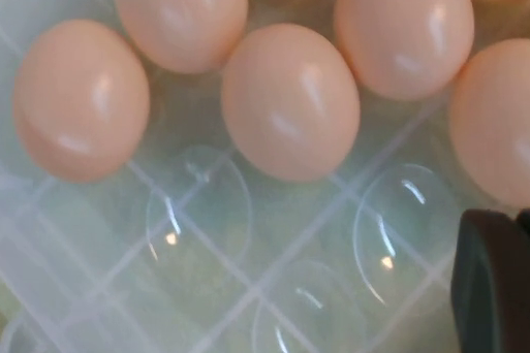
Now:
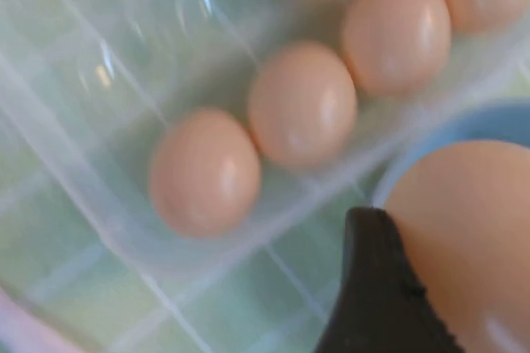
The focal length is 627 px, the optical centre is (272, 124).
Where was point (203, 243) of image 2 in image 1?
out of view
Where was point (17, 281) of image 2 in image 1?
out of view
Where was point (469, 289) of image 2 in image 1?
out of view
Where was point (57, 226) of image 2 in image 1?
out of view
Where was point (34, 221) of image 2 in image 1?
out of view
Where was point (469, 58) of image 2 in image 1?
out of view
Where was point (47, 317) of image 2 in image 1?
out of view
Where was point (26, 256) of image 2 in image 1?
out of view
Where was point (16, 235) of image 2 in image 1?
out of view
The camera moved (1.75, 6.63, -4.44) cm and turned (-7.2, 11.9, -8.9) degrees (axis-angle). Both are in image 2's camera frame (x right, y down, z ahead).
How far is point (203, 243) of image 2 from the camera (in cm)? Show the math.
Same point in image 1: out of view, so can't triangulate
Estimated depth ≈ 26.6 cm
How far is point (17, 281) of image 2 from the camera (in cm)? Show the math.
Same point in image 1: out of view, so can't triangulate
Estimated depth ≈ 25.7 cm
